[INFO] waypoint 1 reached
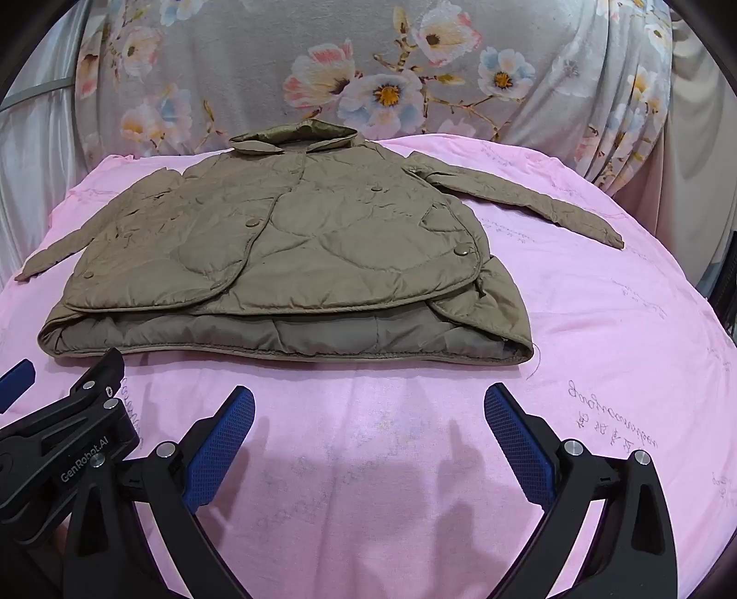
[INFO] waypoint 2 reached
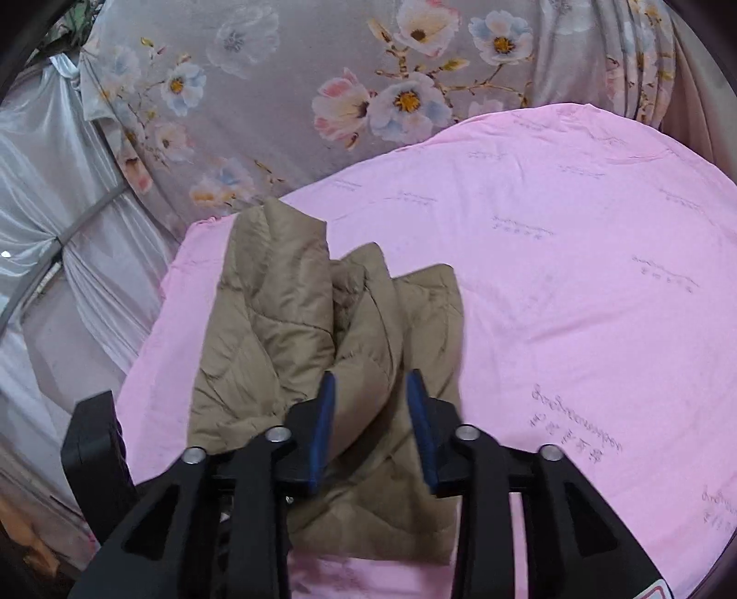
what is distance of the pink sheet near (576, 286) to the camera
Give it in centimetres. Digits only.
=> 25.4
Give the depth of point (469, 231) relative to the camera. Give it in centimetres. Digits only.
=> 39.8
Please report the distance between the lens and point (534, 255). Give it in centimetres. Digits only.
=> 31.2
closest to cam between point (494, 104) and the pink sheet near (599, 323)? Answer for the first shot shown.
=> pink sheet near (599, 323)
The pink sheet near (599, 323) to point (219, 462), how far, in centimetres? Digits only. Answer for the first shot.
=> 30.1
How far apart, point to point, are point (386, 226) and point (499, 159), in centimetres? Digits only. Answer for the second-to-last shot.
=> 59.1
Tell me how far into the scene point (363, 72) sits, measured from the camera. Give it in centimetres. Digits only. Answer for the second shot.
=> 52.2
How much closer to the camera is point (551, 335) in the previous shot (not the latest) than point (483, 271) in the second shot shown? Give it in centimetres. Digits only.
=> 14.0
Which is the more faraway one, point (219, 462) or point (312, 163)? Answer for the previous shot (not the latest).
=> point (312, 163)
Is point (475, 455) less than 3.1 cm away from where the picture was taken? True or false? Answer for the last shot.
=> False.
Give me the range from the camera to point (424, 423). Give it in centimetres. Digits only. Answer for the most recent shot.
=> 8.2
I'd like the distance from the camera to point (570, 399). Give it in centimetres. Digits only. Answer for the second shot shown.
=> 19.1
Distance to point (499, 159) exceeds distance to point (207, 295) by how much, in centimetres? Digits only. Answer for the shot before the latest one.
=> 45.7
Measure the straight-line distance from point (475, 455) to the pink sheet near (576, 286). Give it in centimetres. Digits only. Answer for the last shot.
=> 28.2
